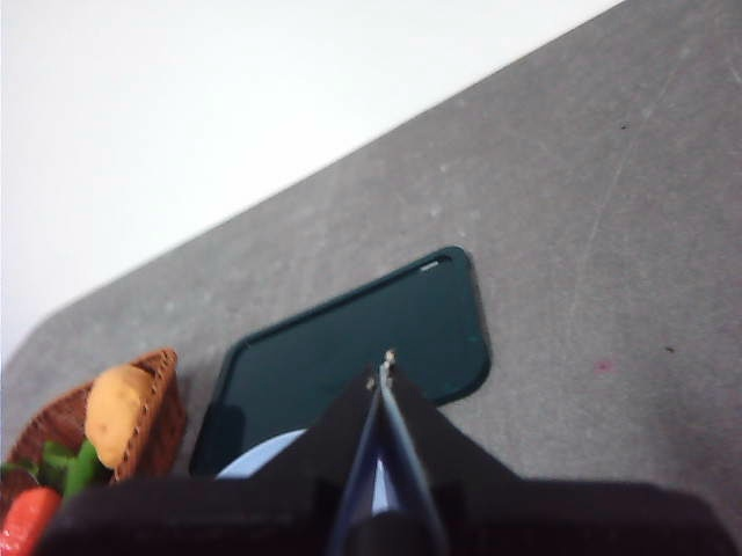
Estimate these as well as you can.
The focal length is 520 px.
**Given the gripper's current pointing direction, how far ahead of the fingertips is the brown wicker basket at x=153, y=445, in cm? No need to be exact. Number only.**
24

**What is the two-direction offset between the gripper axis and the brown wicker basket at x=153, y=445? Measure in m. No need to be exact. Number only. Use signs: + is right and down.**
(-0.18, 0.21)

